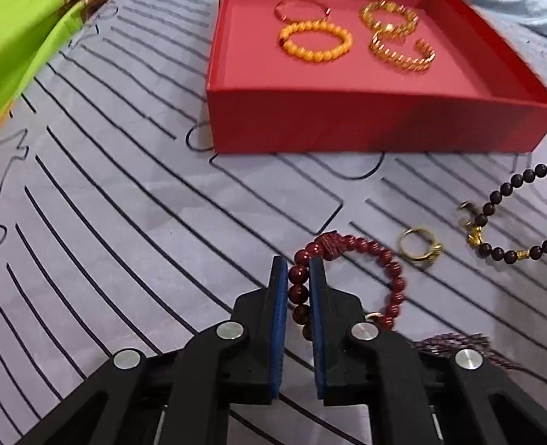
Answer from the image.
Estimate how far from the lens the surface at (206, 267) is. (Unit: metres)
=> roughly 0.160 metres
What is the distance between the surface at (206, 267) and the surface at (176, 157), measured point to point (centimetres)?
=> roughly 7.1 centimetres
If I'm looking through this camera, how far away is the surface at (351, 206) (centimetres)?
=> roughly 18.0 centimetres
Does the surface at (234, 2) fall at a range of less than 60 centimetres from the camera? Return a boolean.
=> true
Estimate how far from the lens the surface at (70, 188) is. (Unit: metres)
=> roughly 0.175 metres
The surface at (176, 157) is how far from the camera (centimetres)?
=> roughly 19.0 centimetres
